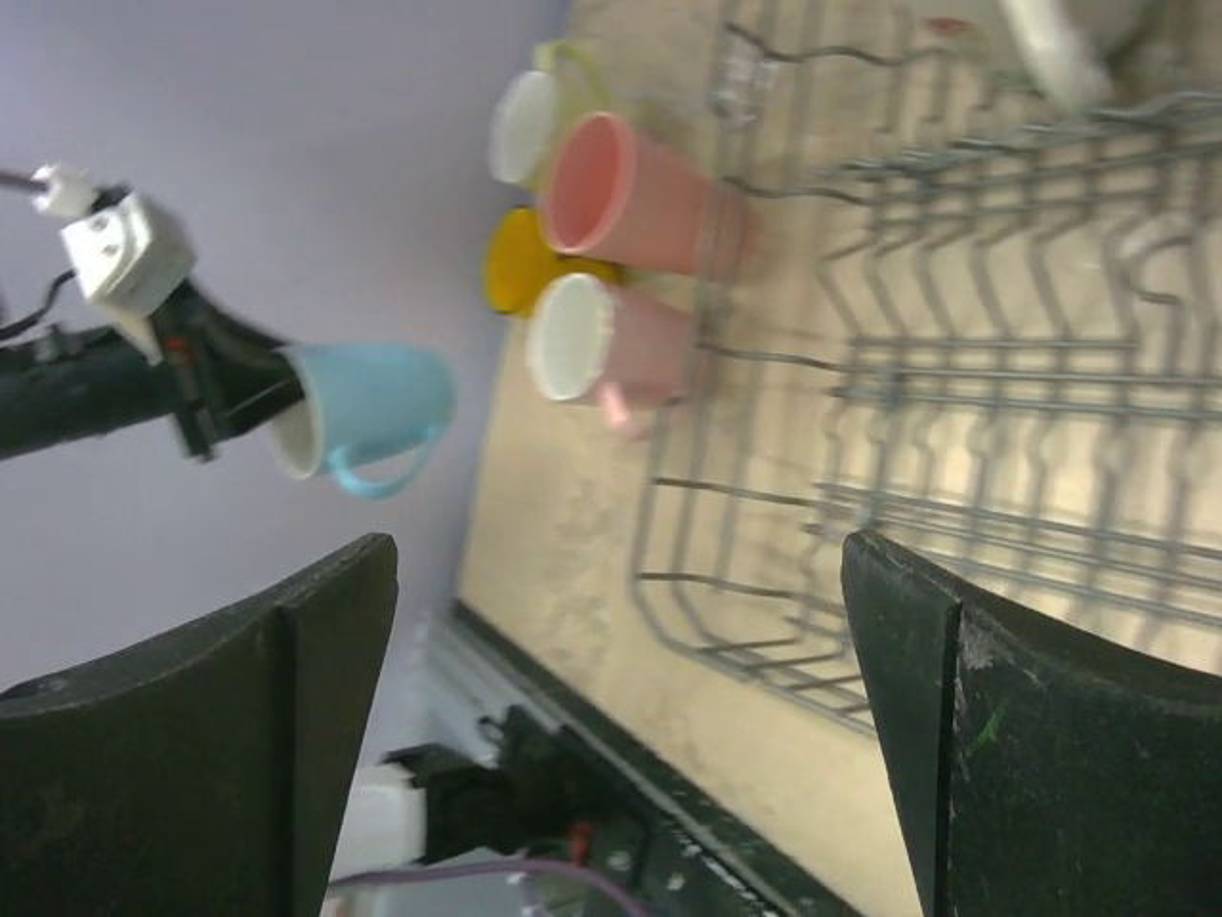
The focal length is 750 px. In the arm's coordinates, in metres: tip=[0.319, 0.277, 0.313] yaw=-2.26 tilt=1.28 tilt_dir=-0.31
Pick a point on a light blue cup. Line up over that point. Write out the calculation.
Light blue cup: at (379, 400)
Going straight down, the gripper lands at: (1131, 588)
Offset right in the image: about -0.325 m
Offset up in the image: about 0.122 m
Image right, in the arm's axes = (cos(yaw), sin(yaw)) = (cos(-2.26), sin(-2.26)) = (-0.636, -0.772)
Image up, in the arm's axes = (-sin(yaw), cos(yaw)) = (0.772, -0.636)
Move = offset right * image right + offset up * image up = -0.325 * (-0.636, -0.772) + 0.122 * (0.772, -0.636) = (0.301, 0.173) m
New position = tip + move = (0.319, 0.277) + (0.301, 0.173) = (0.620, 0.450) m
Distance to move = sqrt(0.301^2 + 0.173^2) = 0.347 m
Lined up to begin with (within 0.02 m)? 0.347 >= 0.02, so no
